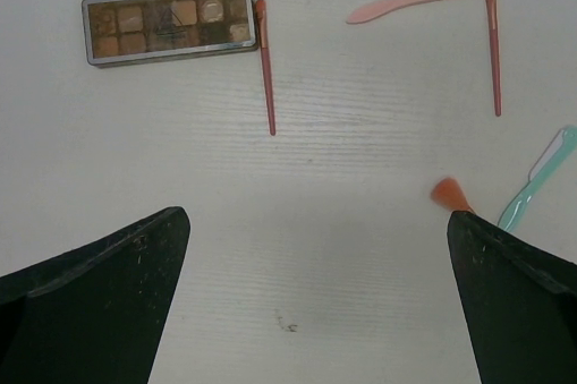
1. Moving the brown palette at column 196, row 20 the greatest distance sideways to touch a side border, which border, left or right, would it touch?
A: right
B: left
A
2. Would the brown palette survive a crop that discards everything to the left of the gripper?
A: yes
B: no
B
